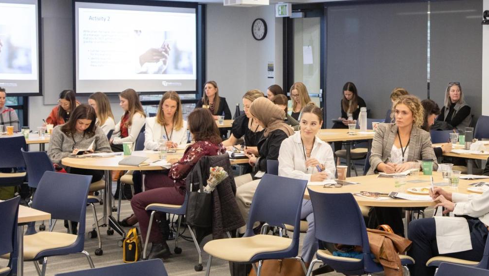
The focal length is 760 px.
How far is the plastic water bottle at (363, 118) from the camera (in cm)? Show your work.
Edges: (362, 107), (363, 131)
Actual size ≈ 29.7 cm
Size in pixels = √((363 - 362)² + (131 - 107)²) = 24 px
Depth = focal length · actual size / size in pixels = 760 · 29.7 / 24 = 940.5 cm
